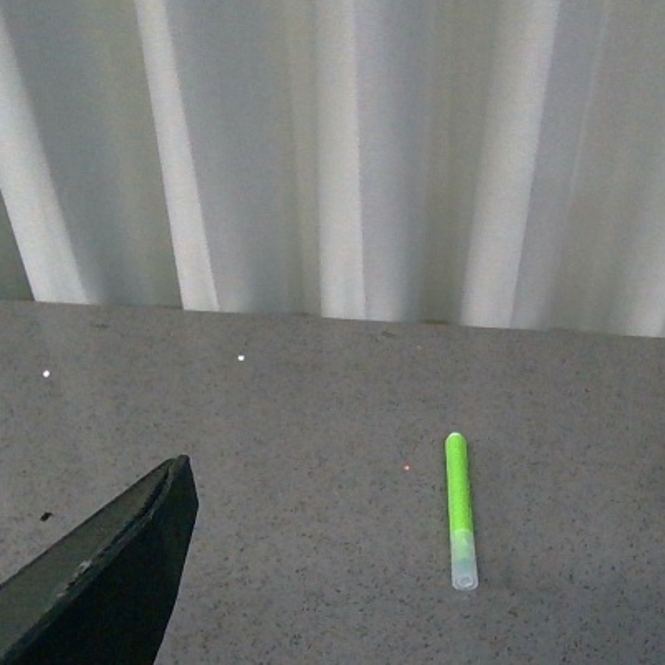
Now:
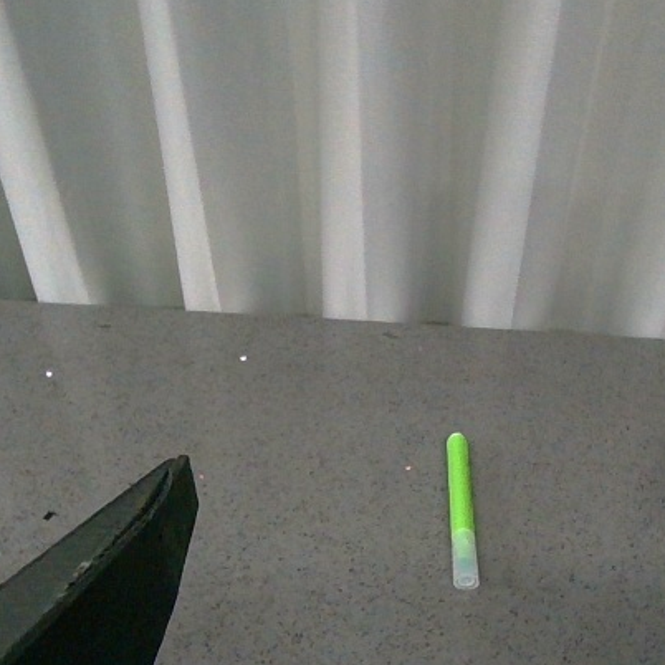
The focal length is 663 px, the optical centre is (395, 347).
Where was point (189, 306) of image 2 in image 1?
[187, 306]
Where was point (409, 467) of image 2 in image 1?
[408, 467]
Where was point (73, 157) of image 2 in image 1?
[70, 157]
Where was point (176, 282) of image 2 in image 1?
[174, 281]
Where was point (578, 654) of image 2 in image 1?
[577, 654]
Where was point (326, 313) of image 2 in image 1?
[325, 312]
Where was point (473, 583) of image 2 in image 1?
[472, 583]
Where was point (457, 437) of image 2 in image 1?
[456, 437]
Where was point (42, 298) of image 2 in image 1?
[39, 298]
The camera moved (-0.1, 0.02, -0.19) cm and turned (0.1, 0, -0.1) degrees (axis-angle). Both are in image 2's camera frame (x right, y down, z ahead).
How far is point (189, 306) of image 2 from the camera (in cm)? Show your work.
Same point in image 1: (187, 306)
Lens distortion: small
With the camera's turn undone = (187, 306) rotated by (-0.1, 0, 0.1) degrees = (187, 307)
Shift in x = 187 - 189 = -2 px, too small to triangulate
Estimated depth ≈ 68.3 cm
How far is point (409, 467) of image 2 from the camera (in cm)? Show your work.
Same point in image 1: (408, 467)
Lens distortion: small
With the camera's turn undone = (408, 467) rotated by (-0.1, 0, 0.1) degrees = (408, 468)
Shift in x = 408 - 409 = -1 px, too small to triangulate
Estimated depth ≈ 49.4 cm
